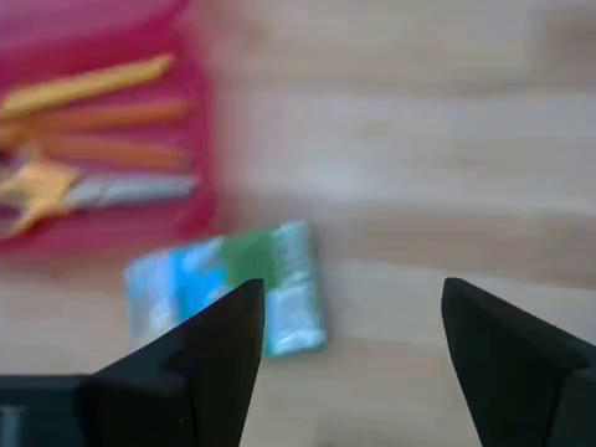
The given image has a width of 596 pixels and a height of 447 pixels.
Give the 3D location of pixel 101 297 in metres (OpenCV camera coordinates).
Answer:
(-0.141, 0.053, 0.289)

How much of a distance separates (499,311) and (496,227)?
0.618 feet

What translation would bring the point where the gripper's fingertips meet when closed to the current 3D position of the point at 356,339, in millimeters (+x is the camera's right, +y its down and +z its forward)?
(24, 55, 144)

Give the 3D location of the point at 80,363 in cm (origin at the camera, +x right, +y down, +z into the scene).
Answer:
(-15.3, 9.8, 28.3)

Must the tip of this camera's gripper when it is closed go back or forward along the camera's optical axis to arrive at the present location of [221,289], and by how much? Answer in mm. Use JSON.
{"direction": "forward", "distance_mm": 134}

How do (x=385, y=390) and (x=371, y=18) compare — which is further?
(x=371, y=18)

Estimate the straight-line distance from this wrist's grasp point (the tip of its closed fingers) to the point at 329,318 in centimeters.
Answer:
15.5

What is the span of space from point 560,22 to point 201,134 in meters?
0.254

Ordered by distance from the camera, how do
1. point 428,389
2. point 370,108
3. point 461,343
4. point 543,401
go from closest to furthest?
point 543,401, point 461,343, point 428,389, point 370,108

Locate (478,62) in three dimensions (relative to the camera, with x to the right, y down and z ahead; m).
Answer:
(0.123, -0.109, 0.268)

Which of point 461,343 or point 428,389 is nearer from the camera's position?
point 461,343

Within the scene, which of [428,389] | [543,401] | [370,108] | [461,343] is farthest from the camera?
[370,108]

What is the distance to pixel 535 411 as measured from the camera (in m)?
0.064

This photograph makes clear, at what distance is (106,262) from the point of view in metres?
0.292

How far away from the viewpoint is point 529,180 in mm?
249

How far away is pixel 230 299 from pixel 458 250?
198 millimetres

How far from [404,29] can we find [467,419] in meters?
0.260

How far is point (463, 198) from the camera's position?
0.255 metres

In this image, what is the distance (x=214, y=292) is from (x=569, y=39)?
283 mm

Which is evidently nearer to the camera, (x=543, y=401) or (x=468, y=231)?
(x=543, y=401)

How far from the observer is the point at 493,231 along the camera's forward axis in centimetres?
24.8

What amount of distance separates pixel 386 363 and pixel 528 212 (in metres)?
0.129

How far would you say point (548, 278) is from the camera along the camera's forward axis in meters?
0.238

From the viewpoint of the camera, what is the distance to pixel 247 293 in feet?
0.311

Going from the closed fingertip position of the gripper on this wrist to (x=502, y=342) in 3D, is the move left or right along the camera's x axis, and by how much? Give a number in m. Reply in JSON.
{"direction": "right", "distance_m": 0.025}

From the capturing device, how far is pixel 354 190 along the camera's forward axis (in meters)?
0.269

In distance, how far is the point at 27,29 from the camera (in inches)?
12.22
